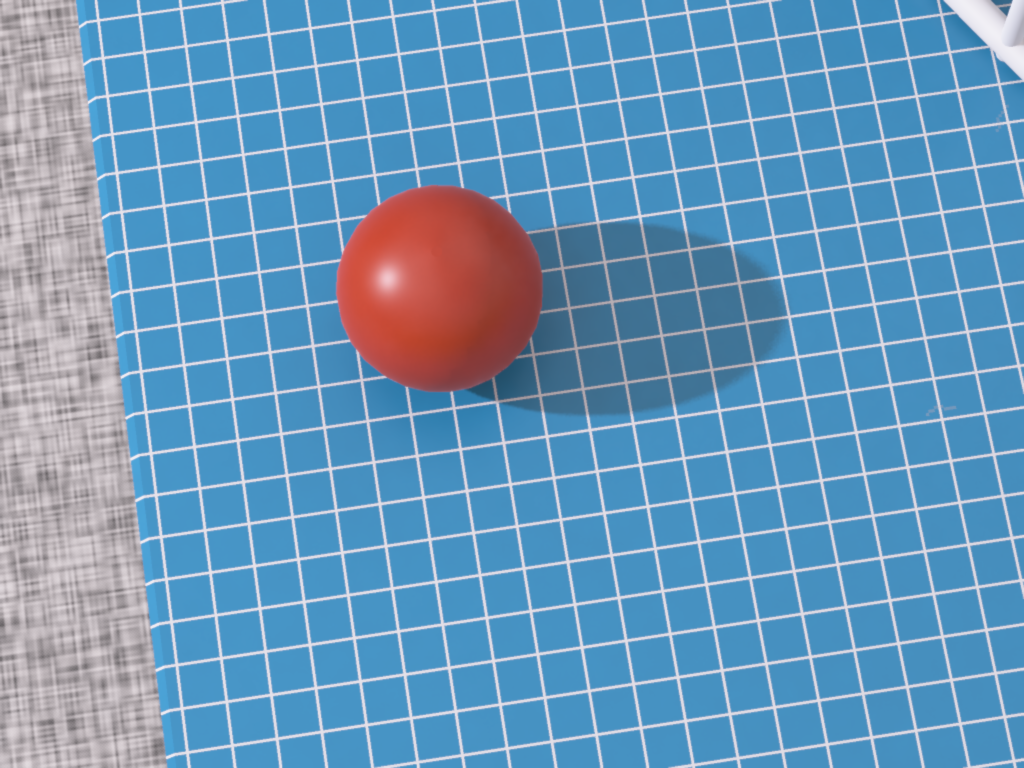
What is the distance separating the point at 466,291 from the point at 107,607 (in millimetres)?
933

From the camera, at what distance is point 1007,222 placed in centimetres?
64.2

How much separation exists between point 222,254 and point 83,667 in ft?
2.877

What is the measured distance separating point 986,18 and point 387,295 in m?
0.152

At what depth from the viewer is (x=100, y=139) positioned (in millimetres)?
650

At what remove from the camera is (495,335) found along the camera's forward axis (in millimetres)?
600

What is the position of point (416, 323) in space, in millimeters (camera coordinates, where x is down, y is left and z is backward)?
(-12, 19, -596)

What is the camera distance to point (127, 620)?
4.906 feet

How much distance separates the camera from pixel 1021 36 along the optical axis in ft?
2.108

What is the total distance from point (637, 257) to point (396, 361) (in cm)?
6.7

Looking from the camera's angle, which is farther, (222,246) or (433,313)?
(222,246)

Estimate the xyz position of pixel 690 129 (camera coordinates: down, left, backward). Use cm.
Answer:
(-5.6, -3.9, -65.0)

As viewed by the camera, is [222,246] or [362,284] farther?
[222,246]

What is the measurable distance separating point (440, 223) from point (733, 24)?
9.9cm

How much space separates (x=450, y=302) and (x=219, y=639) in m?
0.087

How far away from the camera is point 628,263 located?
0.640m

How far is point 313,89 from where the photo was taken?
653 millimetres

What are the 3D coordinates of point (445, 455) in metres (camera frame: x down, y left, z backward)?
(0.015, 0.014, -0.626)

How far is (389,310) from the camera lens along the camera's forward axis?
0.597m

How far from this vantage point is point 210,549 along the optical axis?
620 millimetres

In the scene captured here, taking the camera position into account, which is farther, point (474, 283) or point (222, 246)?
point (222, 246)
